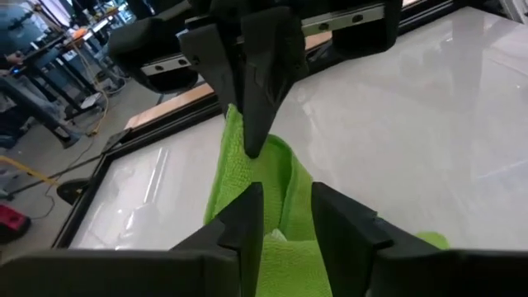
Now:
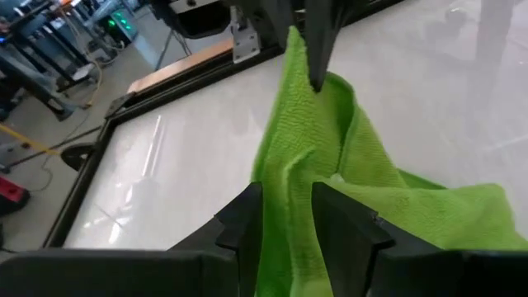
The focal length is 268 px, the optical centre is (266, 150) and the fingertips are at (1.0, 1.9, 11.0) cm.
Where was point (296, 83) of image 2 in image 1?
[233, 153]
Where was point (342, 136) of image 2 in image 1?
[283, 193]
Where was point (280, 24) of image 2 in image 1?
[224, 99]
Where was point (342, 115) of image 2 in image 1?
[283, 173]
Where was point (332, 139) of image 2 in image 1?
[273, 196]
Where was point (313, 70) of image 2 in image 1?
[248, 142]
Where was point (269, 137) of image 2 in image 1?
[214, 196]
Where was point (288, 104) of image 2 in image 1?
[227, 170]
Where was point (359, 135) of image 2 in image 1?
[299, 191]
